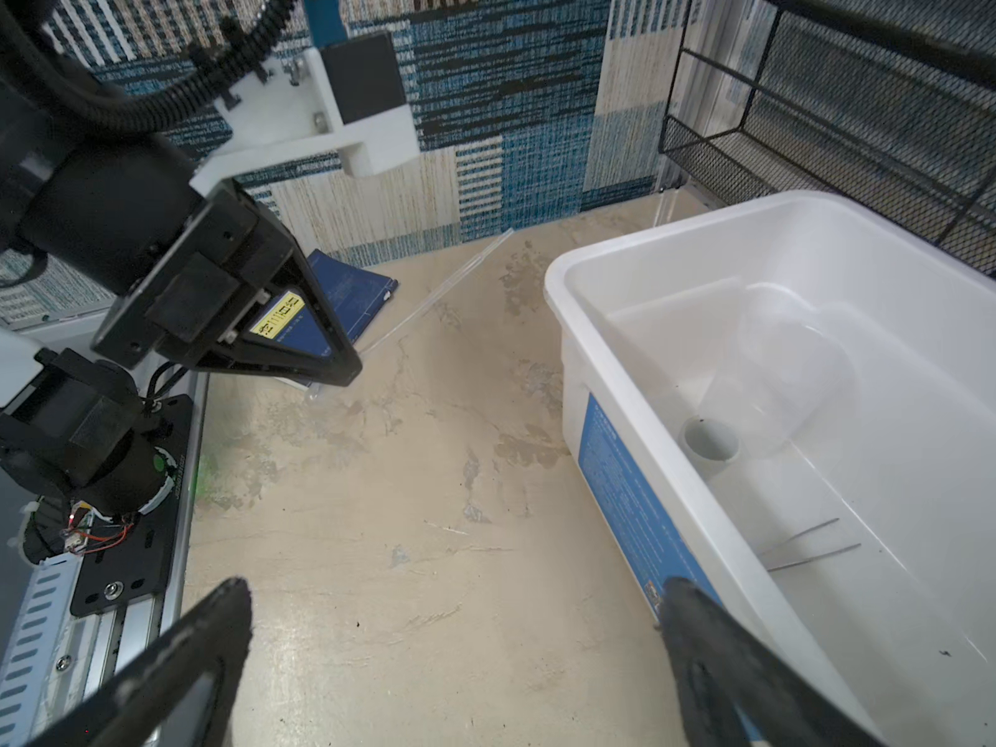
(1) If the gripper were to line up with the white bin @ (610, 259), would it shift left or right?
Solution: Pretty sure it's right.
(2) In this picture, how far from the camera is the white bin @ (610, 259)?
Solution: Close to 0.292 meters.
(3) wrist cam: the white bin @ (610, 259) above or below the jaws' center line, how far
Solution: You need 0.019 meters up.
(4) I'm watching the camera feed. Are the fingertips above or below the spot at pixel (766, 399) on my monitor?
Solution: The fingertips appear below the spot at pixel (766, 399) in the photo.
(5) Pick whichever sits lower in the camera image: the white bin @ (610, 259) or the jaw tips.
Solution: In the camera image, the jaw tips appear lower than the white bin @ (610, 259).
